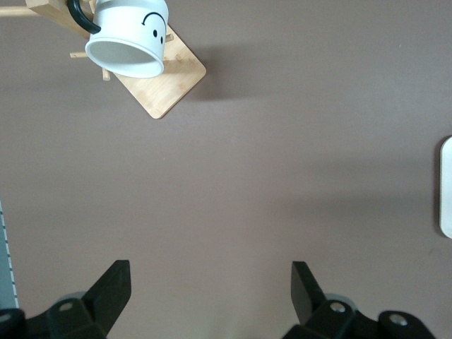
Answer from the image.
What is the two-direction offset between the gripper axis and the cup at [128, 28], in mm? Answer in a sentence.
It's 103 mm left and 211 mm up in the gripper's frame.

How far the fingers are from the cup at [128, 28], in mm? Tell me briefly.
approx 284 mm

